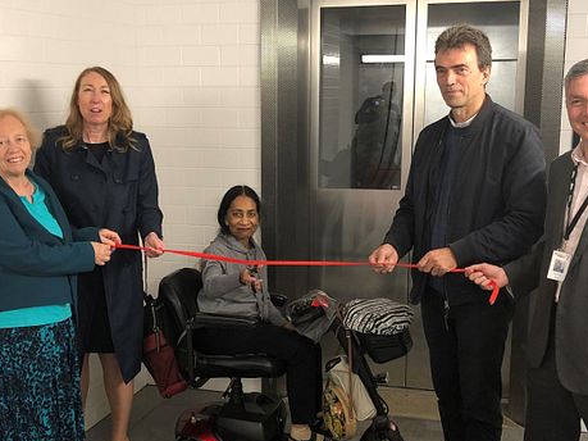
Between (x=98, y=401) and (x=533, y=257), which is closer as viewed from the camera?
(x=533, y=257)

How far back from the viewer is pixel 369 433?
11.2ft

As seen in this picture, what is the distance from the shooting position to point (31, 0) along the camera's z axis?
11.5 feet

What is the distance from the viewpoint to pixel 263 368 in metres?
3.39

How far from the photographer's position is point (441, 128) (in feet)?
10.1

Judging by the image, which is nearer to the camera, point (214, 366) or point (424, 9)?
point (214, 366)

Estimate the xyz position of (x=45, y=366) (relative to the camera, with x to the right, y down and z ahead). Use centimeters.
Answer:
(-94, 55, 304)

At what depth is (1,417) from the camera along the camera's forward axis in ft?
9.90

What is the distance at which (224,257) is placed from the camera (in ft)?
11.7

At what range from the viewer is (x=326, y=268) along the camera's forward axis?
452 cm

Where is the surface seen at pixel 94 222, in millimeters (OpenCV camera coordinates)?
(-847, 8, 3386)

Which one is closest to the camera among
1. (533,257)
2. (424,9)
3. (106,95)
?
(533,257)

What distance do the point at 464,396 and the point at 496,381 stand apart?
133 millimetres

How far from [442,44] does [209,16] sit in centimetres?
175

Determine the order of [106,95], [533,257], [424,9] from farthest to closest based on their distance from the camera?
[424,9]
[106,95]
[533,257]

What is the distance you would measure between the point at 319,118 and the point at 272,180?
1.52 feet

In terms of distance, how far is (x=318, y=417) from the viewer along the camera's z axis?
11.4 ft

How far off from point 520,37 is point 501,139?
1377mm

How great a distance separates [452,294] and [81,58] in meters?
2.17

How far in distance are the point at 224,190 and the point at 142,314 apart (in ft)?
3.37

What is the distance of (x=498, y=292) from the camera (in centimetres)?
288

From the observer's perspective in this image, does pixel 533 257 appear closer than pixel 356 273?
Yes

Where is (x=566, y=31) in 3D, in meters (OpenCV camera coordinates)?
(1.28, -0.88, 3.72)
